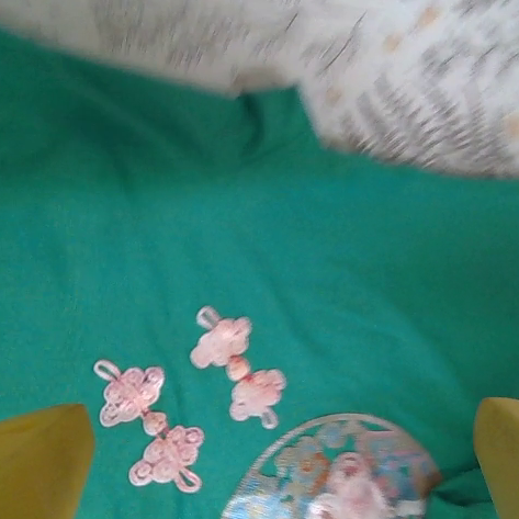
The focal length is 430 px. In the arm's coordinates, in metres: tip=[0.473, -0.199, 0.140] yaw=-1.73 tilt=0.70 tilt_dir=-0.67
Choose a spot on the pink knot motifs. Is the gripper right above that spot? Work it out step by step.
Pink knot motifs: pixel (238, 368)
Going straight down, the gripper lands at: (188, 372)
Offset right in the image ≈ 0.024 m
Offset up in the image ≈ 0.000 m
Image right, in the arm's axes = (cos(yaw), sin(yaw)) = (cos(-1.73), sin(-1.73)) = (-0.159, -0.987)
Image up, in the arm's axes = (-sin(yaw), cos(yaw)) = (0.987, -0.159)
Move = offset right × image right + offset up × image up = 0.024 × (-0.159, -0.987) + 0.000 × (0.987, -0.159) = (-0.004, -0.024) m
Goal = tip + move = (0.473, -0.199) + (-0.004, -0.024) = (0.469, -0.223) m
Distance to move = √((-0.004)² + (-0.024)²) = 0.024 m
Lined up (within 0.02 m)? 0.024 ≥ 0.02, so no
